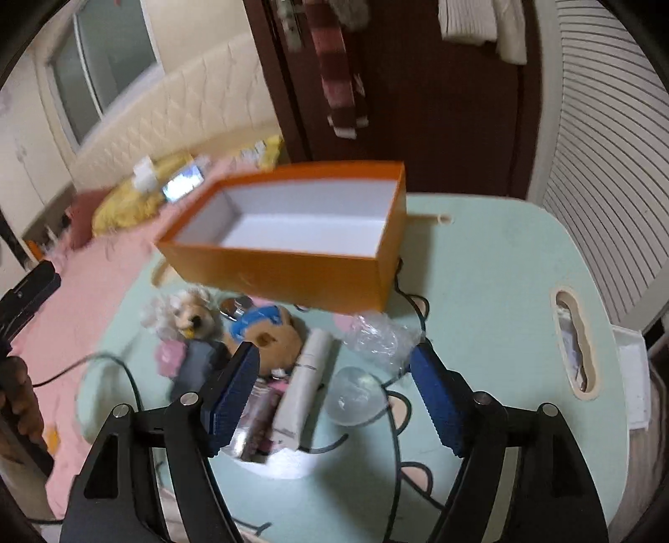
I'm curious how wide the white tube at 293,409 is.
0.017 m.
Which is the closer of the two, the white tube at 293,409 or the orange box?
The white tube.
